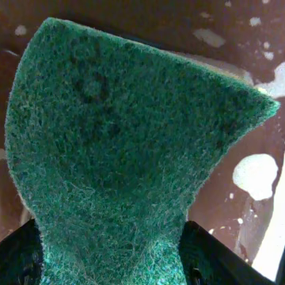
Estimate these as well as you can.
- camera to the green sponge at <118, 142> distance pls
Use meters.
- 0.072 meters
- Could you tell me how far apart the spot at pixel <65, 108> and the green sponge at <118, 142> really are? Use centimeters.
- 1.7 centimeters
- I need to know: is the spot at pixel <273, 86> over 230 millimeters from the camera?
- no
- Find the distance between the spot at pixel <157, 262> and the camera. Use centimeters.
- 8.0 centimeters
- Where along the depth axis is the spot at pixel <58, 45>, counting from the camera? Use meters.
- 0.065 meters
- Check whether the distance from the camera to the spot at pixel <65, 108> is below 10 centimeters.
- yes
